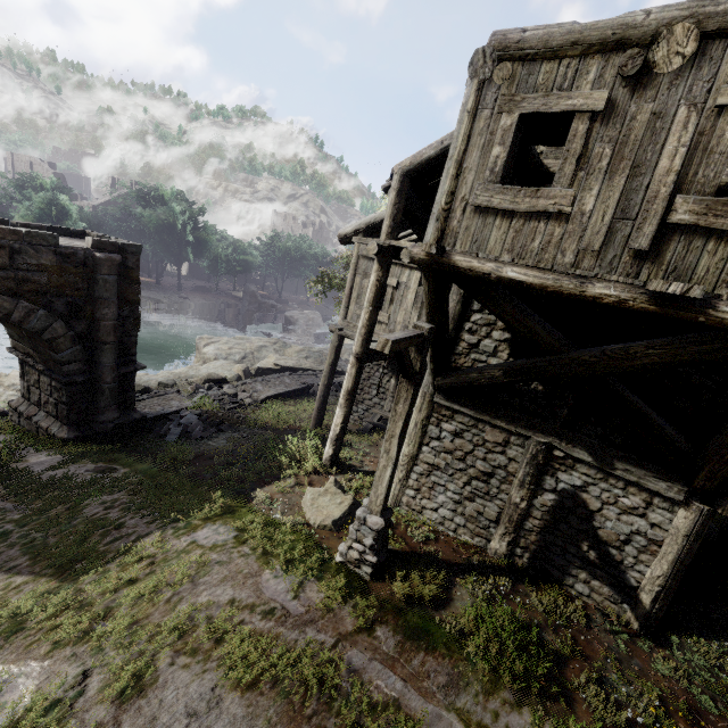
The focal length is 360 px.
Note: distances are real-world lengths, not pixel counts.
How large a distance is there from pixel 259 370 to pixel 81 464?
1372cm

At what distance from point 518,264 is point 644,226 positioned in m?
1.42

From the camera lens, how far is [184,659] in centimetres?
478

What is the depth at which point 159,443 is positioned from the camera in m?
11.7

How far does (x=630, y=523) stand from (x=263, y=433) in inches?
408

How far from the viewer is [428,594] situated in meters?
6.48

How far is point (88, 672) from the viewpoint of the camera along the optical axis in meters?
4.45

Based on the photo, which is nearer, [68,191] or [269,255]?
[68,191]

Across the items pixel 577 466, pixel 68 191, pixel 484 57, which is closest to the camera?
pixel 484 57

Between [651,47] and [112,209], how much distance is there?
52.5m

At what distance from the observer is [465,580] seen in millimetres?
6984

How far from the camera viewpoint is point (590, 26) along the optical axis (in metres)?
4.41

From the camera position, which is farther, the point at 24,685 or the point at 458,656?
the point at 458,656

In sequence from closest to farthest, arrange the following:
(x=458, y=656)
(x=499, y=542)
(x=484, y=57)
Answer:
1. (x=484, y=57)
2. (x=458, y=656)
3. (x=499, y=542)

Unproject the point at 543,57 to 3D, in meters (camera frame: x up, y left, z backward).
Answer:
(4.01, -2.34, -4.76)

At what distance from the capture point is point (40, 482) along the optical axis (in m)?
7.98

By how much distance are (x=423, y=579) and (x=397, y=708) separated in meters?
2.44

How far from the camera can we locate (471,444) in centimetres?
791

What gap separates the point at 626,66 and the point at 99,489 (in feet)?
37.4

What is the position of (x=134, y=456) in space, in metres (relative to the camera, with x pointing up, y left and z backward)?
(-2.70, 6.67, -10.59)

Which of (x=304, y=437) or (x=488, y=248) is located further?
(x=304, y=437)

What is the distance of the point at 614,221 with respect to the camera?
4480 millimetres

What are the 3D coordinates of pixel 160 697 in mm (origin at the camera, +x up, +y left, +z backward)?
(-3948, 2401, -4305)
